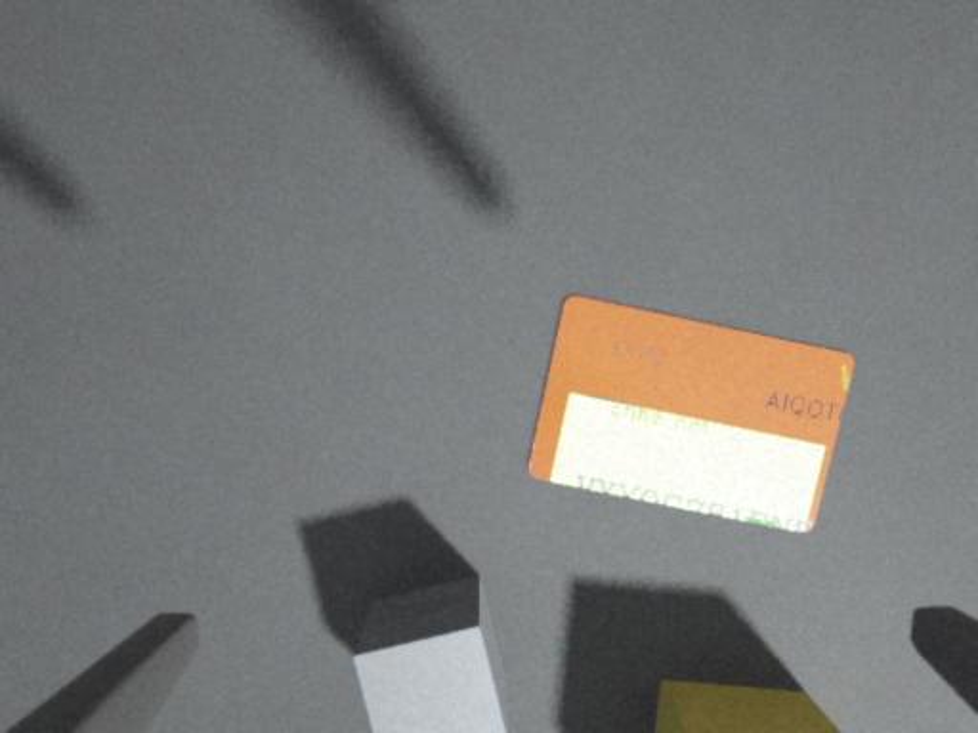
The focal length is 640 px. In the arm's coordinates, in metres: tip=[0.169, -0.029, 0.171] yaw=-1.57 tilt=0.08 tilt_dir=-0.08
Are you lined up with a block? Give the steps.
Block: pixel (432, 663)
Where the gripper would land: (518, 474)
Gap right in the picture ≈ -0.023 m
Gap up in the picture ≈ -0.040 m
Picture right, in the arm's axes = (cos(yaw), sin(yaw)) = (cos(-1.57), sin(-1.57)) = (0.001, -1.000)
Picture up, in the arm's axes = (-sin(yaw), cos(yaw)) = (1.000, 0.001)
Move = gap right * picture right + gap up * picture up = -0.023 * (0.001, -1.000) + (-0.040) * (1.000, 0.001) = (-0.040, 0.023) m
Target = tip + move = (0.169, -0.029) + (-0.040, 0.023) = (0.129, -0.006) m
Distance to move = sqrt((-0.040)^2 + 0.023^2) = 0.046 m
Lined up (within 0.02 m)? 0.046 >= 0.02, so no
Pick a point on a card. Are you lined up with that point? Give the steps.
Card: pixel (690, 415)
Where the gripper would land: (518, 474)
Gap right in the picture ≈ 0.050 m
Gap up in the picture ≈ 0.017 m
Picture right, in the arm's axes = (cos(yaw), sin(yaw)) = (cos(-1.57), sin(-1.57)) = (0.001, -1.000)
Picture up, in the arm's axes = (-sin(yaw), cos(yaw)) = (1.000, 0.001)
Move = gap right * picture right + gap up * picture up = 0.050 * (0.001, -1.000) + 0.017 * (1.000, 0.001) = (0.017, -0.050) m
Target = tip + move = (0.169, -0.029) + (0.017, -0.050) = (0.186, -0.079) m
Distance to move = sqrt(0.017^2 + (-0.050)^2) = 0.053 m
Lined up (within 0.02 m)? 0.053 >= 0.02, so no
